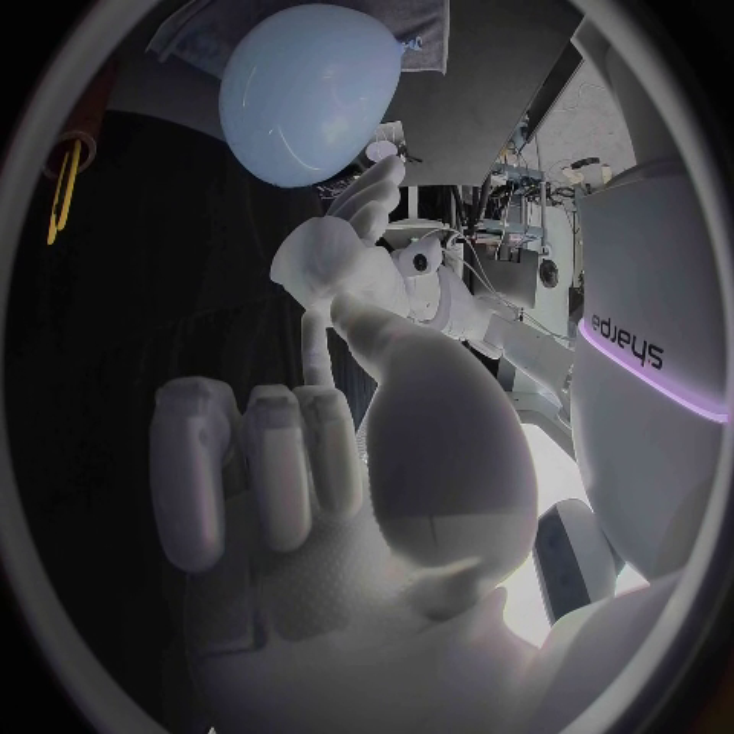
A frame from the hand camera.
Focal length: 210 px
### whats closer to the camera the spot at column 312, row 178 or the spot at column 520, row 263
The spot at column 312, row 178

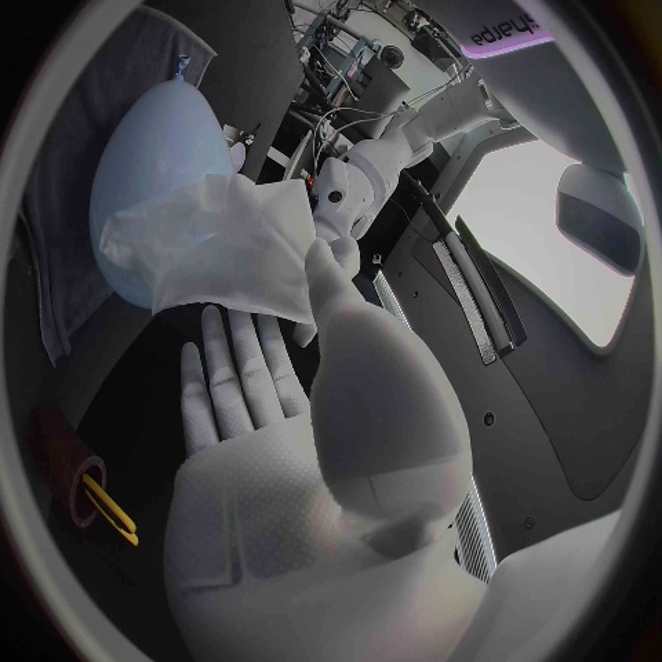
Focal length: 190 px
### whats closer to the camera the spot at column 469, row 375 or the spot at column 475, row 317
The spot at column 475, row 317

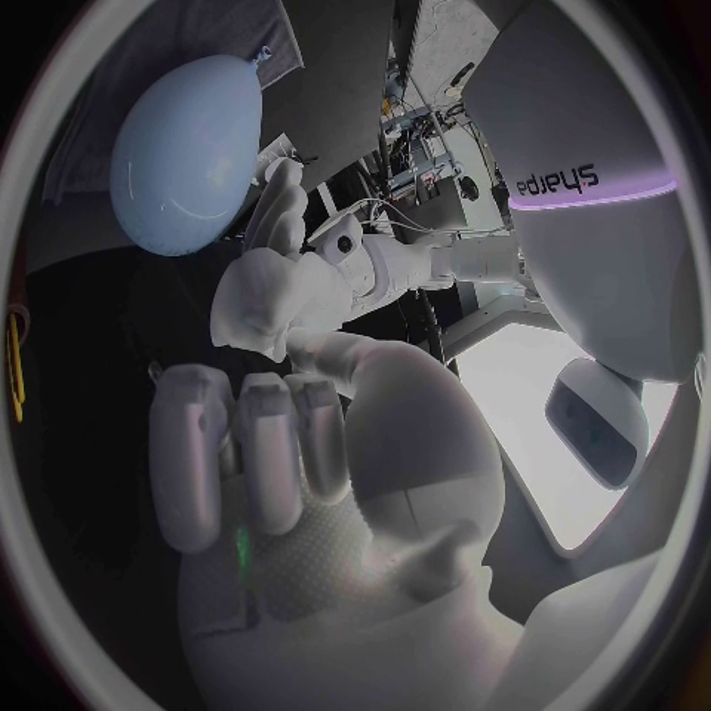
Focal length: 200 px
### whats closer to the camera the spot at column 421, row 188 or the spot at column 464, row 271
The spot at column 464, row 271

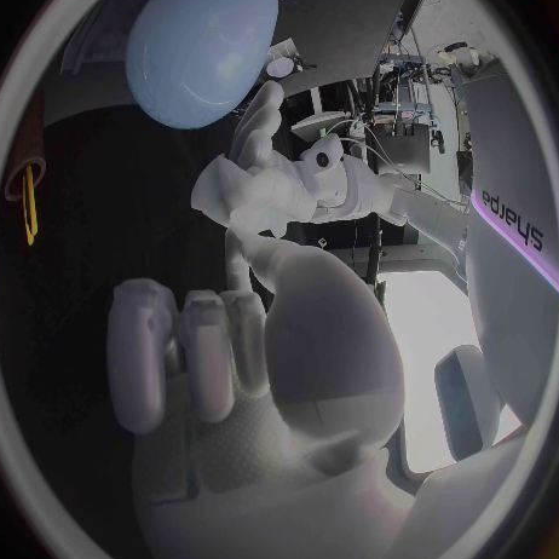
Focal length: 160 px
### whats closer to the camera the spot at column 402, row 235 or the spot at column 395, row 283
The spot at column 395, row 283

